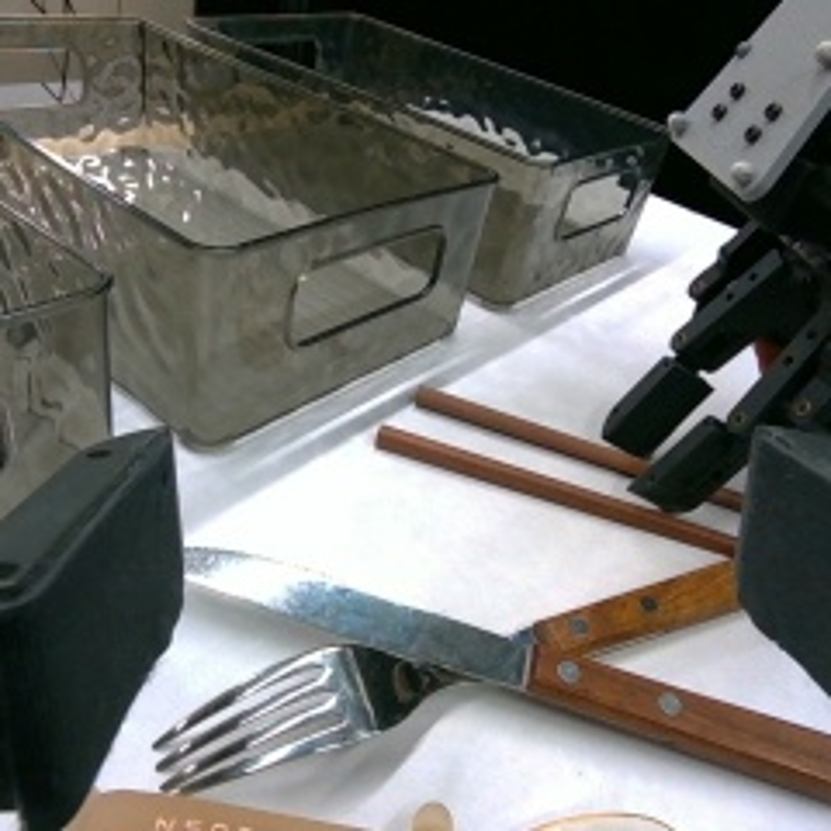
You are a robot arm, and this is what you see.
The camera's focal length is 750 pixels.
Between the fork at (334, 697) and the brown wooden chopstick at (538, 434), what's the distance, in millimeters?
Around 150 mm.
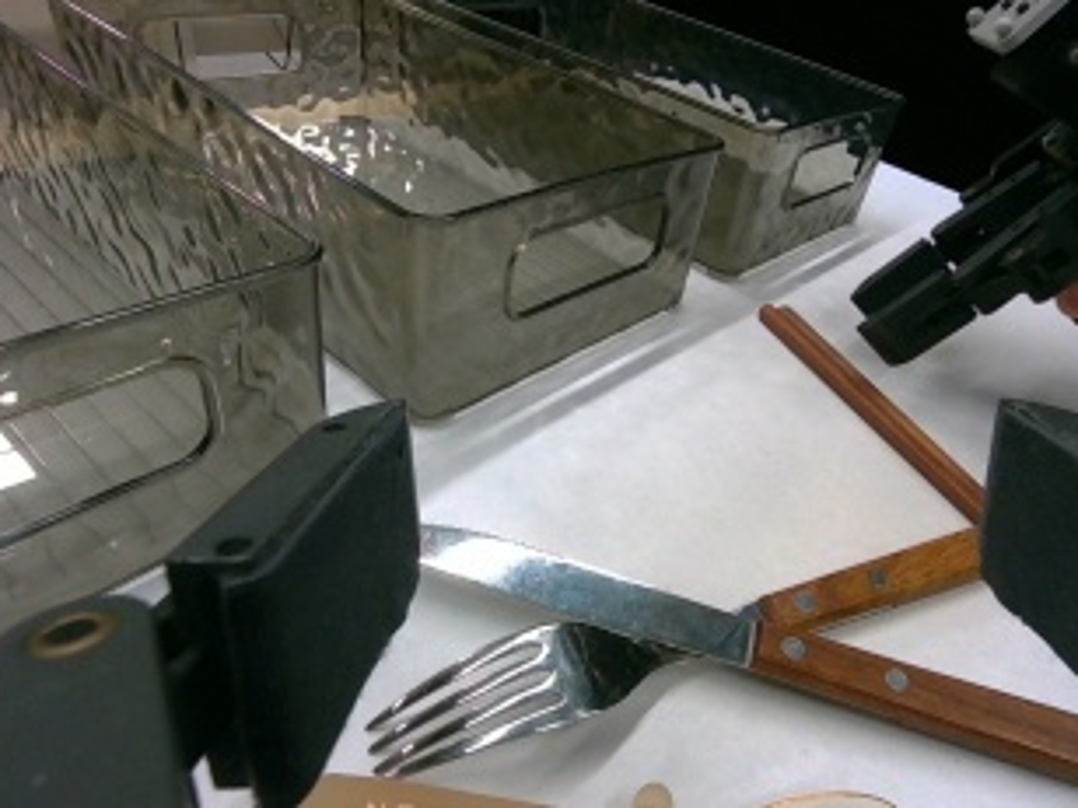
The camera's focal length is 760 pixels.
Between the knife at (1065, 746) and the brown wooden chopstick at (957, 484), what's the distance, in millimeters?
Around 103 mm.
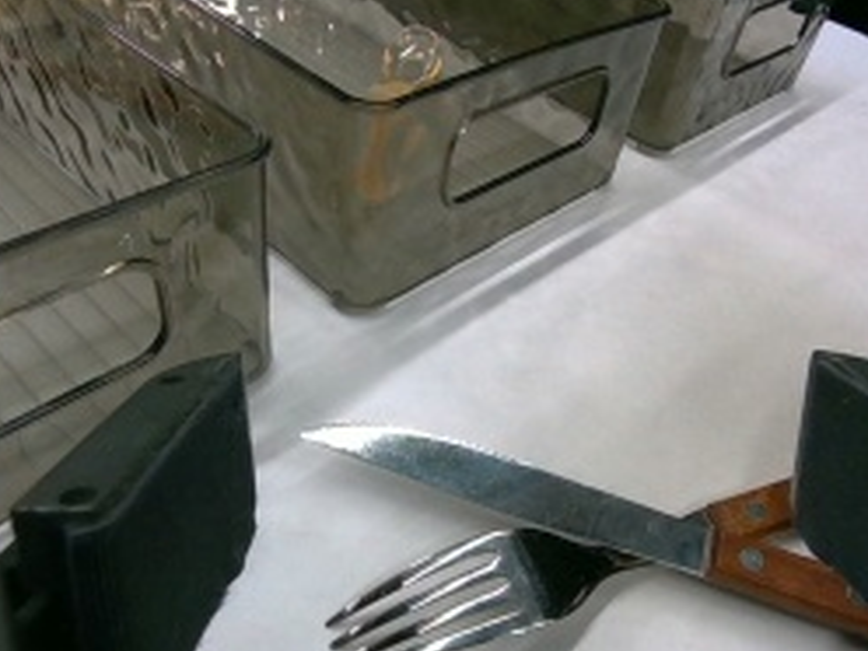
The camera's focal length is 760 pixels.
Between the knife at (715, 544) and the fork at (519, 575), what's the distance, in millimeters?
Around 52 mm.
